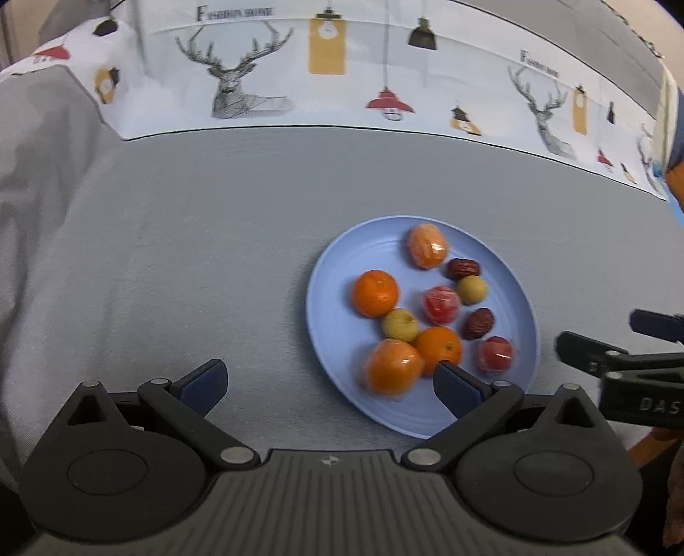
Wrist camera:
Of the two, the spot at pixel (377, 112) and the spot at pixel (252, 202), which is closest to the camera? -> spot at pixel (252, 202)
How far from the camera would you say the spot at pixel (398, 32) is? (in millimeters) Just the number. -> 405
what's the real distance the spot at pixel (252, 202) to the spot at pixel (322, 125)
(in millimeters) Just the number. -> 185
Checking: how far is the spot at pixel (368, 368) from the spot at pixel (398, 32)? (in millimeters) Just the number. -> 534
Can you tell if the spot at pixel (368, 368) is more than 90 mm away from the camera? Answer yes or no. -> Yes.
